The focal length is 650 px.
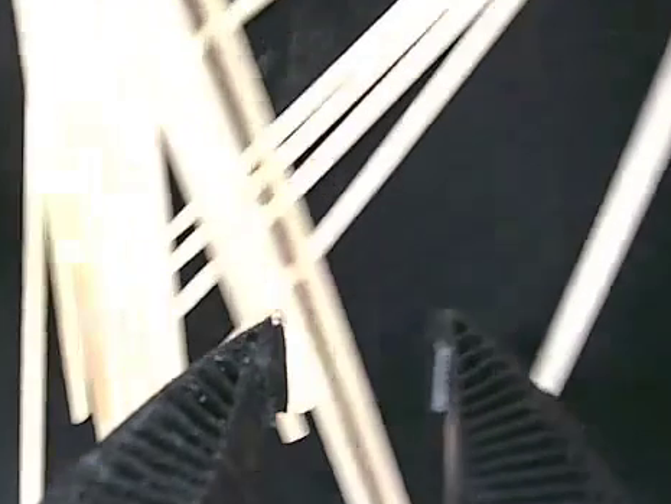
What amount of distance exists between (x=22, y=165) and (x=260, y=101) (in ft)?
0.220

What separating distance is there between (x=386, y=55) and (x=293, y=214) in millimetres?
51

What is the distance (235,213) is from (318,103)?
0.125 ft

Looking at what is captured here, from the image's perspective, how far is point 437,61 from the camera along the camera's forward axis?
0.183m

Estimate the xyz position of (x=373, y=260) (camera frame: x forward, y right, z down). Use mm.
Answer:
(189, 11, 3)

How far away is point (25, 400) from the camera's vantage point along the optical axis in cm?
18.8

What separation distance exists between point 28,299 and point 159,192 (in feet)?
0.157

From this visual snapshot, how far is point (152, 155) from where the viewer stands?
7.07 inches

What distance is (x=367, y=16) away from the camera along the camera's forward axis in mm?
179

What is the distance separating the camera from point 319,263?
18.8cm

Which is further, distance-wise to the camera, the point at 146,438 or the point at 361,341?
the point at 361,341

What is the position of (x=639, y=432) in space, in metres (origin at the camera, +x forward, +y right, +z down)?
(0.205, 0.094, 0.056)

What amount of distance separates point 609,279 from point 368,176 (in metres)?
0.078

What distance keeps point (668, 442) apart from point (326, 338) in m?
0.112

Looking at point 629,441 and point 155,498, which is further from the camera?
point 629,441

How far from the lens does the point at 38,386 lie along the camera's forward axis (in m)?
0.187

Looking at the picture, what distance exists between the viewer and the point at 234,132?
0.593 feet

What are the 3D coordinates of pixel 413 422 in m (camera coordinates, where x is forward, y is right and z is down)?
(0.199, 0.024, 0.052)

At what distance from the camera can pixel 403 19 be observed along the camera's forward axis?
0.180 m

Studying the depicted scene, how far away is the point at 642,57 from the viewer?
0.616 ft

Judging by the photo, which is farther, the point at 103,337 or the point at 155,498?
the point at 103,337
